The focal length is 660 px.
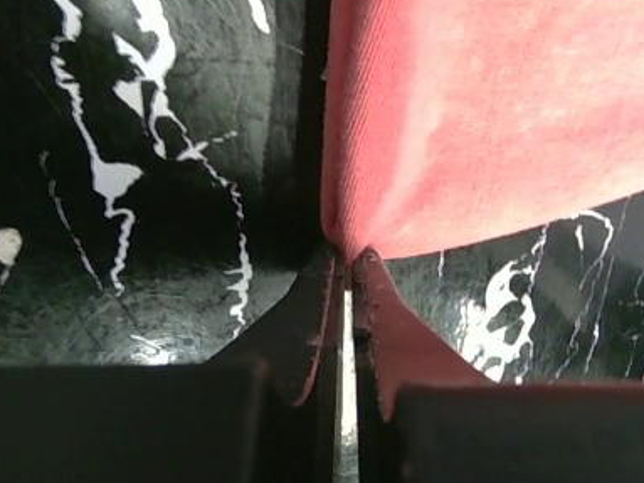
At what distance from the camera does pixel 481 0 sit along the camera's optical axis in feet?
0.436

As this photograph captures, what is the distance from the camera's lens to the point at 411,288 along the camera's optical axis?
116 mm

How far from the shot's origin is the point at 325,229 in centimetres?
14.6

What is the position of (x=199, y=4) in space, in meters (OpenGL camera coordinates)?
(-0.021, 0.041, -0.110)

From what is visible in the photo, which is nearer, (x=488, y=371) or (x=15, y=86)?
(x=488, y=371)

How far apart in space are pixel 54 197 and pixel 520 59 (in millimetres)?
103

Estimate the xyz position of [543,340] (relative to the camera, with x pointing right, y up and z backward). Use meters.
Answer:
(0.078, -0.035, -0.229)

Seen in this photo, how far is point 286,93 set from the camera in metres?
0.128

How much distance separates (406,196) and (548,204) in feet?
0.177

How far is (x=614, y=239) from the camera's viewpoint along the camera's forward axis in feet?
0.731

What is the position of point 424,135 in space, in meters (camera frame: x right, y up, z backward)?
(0.023, 0.023, -0.142)

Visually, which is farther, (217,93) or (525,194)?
(525,194)

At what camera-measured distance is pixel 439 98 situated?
13.9 cm

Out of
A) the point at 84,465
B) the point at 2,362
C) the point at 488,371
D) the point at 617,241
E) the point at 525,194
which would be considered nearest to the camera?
the point at 84,465

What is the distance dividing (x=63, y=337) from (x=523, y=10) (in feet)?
0.383

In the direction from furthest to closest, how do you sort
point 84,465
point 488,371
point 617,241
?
point 617,241 → point 488,371 → point 84,465

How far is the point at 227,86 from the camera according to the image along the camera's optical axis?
0.120 metres

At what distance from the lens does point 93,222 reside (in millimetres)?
120

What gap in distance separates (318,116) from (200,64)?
0.029 meters

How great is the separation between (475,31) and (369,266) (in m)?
0.055

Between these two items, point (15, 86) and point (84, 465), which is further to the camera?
point (15, 86)

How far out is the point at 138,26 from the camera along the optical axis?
0.107 metres

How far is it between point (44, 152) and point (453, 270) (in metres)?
0.112
